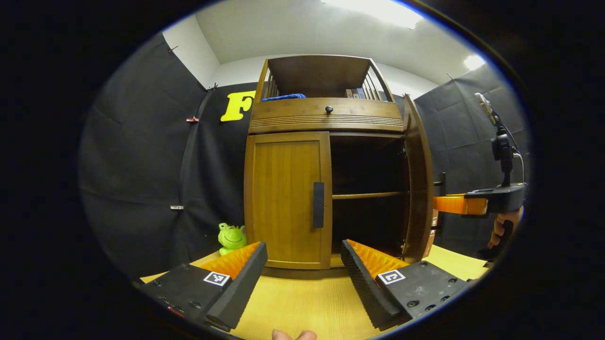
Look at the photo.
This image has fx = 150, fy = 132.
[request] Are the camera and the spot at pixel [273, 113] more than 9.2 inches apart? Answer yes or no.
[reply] yes
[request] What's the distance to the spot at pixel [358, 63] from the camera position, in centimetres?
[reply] around 57.2 centimetres
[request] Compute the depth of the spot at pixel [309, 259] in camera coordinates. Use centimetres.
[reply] around 43.9 centimetres
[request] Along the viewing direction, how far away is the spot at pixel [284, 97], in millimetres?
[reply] around 549 millimetres
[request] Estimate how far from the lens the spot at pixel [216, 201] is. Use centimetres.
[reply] around 90.0 centimetres
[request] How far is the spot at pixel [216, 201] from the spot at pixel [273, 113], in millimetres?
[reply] around 783 millimetres
